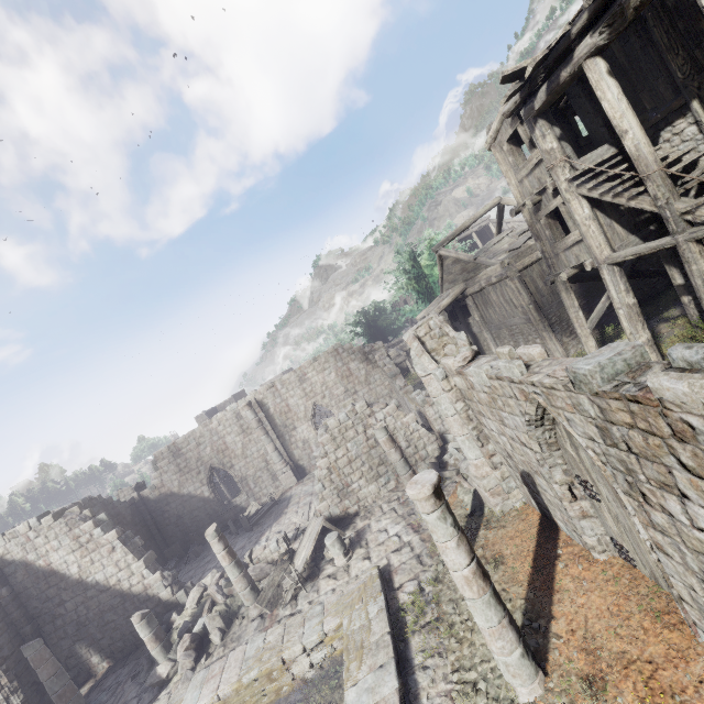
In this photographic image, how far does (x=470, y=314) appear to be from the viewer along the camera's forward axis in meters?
23.0

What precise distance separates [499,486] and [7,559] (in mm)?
19582

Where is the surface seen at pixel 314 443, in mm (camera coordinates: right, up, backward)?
(-2677, -6479, -24828)

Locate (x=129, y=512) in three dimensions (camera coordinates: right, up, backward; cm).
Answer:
(-1448, -1040, -2288)

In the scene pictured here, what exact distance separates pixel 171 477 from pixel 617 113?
93.2 ft

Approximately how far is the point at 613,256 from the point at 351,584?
488 inches

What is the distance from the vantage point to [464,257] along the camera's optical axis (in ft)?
63.1

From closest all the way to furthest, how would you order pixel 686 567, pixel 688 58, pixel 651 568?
pixel 686 567, pixel 651 568, pixel 688 58

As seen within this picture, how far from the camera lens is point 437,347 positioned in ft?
34.8

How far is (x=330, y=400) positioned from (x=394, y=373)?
18.0ft

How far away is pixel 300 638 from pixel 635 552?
8.37 m

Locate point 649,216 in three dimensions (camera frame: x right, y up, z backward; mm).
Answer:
(9127, 4167, -10797)

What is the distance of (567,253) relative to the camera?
12.0 metres

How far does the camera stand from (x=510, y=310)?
1800cm

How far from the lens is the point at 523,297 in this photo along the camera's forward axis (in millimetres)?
16453

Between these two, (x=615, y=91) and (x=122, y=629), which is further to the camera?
(x=122, y=629)

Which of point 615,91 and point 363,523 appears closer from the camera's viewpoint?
point 615,91

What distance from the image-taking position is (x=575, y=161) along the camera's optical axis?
10.5 metres

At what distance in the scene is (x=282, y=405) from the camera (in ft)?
81.2

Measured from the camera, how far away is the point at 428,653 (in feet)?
24.1

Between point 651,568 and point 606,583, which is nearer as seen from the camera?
point 651,568

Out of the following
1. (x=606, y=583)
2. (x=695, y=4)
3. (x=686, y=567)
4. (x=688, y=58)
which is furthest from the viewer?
(x=688, y=58)

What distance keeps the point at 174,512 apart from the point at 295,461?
8.88m
